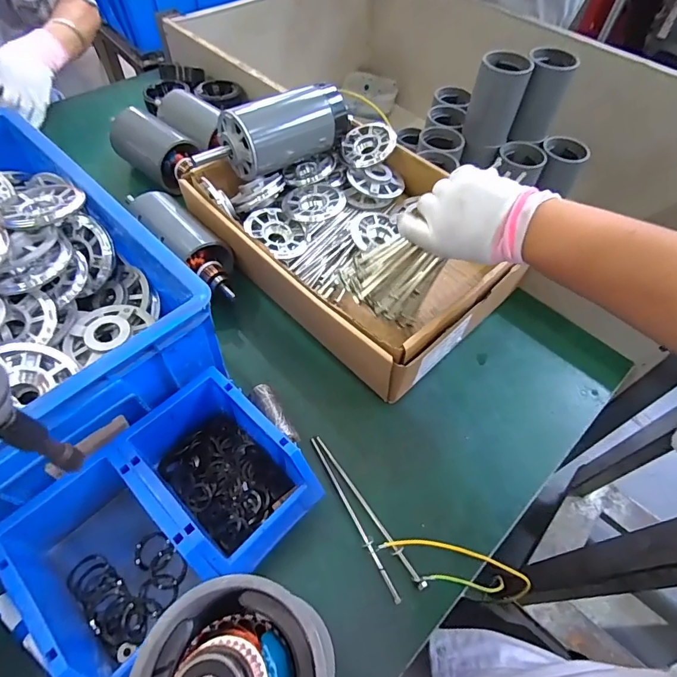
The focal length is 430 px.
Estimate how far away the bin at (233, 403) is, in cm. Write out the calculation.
Endpoints: (158, 407), (276, 545)
True size ≈ 16.4 cm
Size in pixels = √((276 − 158)² + (545 − 407)²) = 182 px
Depth = focal length × true size ÷ size in pixels = 430 × 16.4 ÷ 182 = 38.7 cm
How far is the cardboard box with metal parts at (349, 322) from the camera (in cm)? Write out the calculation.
Endpoints: (183, 171), (399, 400)
True size ≈ 39.9 cm
Size in pixels = √((399 − 183)² + (400 − 171)²) = 315 px
Depth = focal length × true size ÷ size in pixels = 430 × 39.9 ÷ 315 = 54.5 cm
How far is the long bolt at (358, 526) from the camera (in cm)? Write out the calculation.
Endpoints: (312, 437), (400, 603)
True size ≈ 17.5 cm
Size in pixels = √((400 − 312)² + (603 − 437)²) = 188 px
Depth = focal length × true size ÷ size in pixels = 430 × 17.5 ÷ 188 = 40.0 cm
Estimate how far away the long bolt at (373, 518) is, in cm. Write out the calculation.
Endpoints: (310, 439), (421, 590)
True size ≈ 17.6 cm
Size in pixels = √((421 − 310)² + (590 − 439)²) = 187 px
Depth = focal length × true size ÷ size in pixels = 430 × 17.6 ÷ 187 = 40.5 cm
